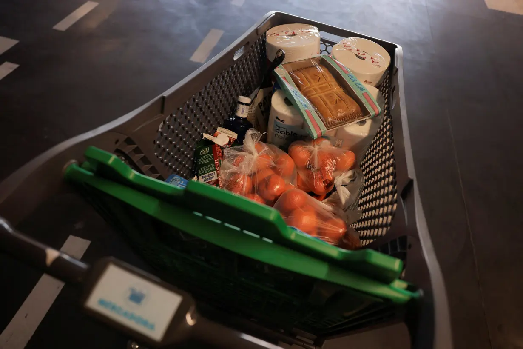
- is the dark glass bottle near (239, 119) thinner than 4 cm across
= no
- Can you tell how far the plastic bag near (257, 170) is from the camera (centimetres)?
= 99.5
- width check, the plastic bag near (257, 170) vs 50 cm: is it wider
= no
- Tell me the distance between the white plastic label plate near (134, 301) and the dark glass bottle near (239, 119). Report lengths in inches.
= 28.3
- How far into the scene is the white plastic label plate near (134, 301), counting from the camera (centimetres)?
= 47.7
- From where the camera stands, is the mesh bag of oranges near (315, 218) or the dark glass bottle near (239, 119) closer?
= mesh bag of oranges
